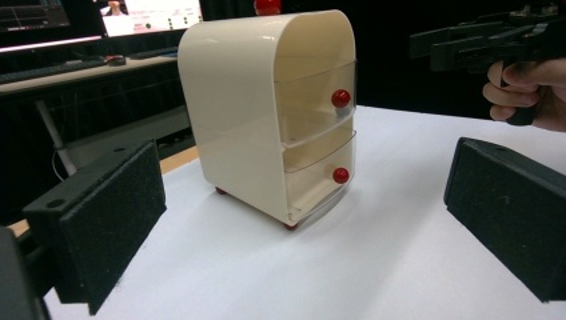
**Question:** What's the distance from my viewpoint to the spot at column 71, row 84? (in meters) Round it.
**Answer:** ~1.04 m

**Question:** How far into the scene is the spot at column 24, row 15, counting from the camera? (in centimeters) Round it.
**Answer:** ~124 cm

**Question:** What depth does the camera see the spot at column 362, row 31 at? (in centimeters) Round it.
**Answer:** ~131 cm

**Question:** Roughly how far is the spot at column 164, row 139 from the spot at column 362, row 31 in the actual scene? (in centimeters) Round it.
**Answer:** ~164 cm

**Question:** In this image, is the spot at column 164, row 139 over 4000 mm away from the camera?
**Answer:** No

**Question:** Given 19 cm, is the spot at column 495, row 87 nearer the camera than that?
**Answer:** No

